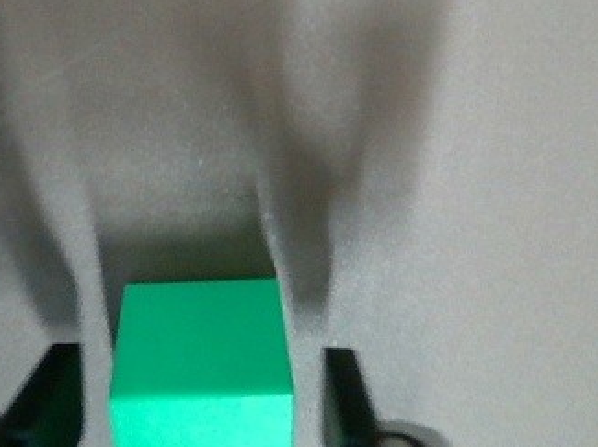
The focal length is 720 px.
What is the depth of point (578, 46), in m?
0.133
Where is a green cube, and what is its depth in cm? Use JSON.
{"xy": [201, 403], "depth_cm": 12.0}
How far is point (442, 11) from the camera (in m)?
0.129
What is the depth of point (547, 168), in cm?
14.5
